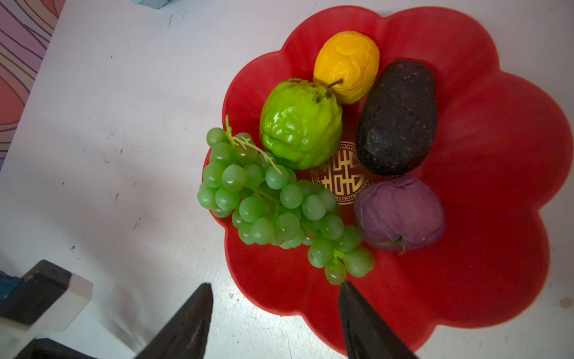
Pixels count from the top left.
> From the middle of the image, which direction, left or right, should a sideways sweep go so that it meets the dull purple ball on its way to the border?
Right
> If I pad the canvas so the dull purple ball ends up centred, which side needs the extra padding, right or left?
Right
